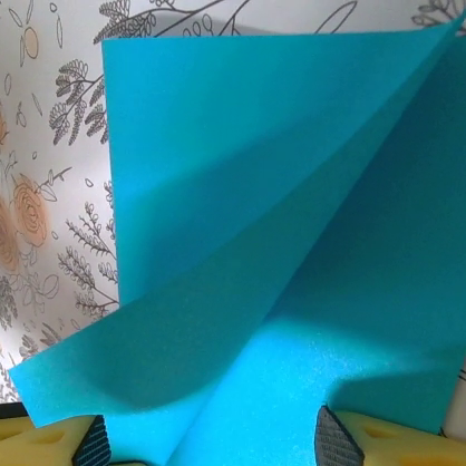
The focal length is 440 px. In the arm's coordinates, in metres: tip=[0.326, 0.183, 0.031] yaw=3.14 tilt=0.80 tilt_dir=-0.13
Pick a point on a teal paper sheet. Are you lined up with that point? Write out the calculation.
Teal paper sheet: at (395, 175)
Spot straight below the gripper: (260, 400)
Offset right in the image ≈ 0.025 m
Offset up in the image ≈ 0.054 m
Image right, in the arm's axes = (cos(yaw), sin(yaw)) = (cos(3.14), sin(3.14)) = (-1.000, 0.002)
Image up, in the arm's axes = (-sin(yaw), cos(yaw)) = (-0.002, -1.000)
Move = offset right × image right + offset up × image up = 0.025 × (-1.000, 0.002) + 0.054 × (-0.002, -1.000) = (-0.025, -0.054) m
New position = tip + move = (0.326, 0.183) + (-0.025, -0.054) = (0.301, 0.129) m
Distance to move = √((-0.025)² + (-0.054)²) = 0.060 m
Lined up (within 0.02 m)? 0.060 ≥ 0.02, so no
